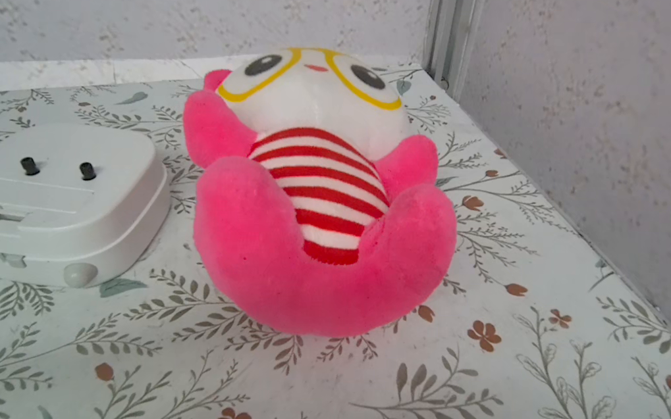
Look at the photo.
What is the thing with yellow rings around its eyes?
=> It is a soft plush toy.
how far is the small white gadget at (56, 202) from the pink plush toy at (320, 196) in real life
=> 13.4 centimetres
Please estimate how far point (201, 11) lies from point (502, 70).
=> 30.2 centimetres
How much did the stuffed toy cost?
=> The photo doesn't show a price, so I can't tell.
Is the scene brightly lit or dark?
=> The scene is brightly lit, with fairly even light.
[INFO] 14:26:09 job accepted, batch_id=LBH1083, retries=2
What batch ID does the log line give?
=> LBH1083
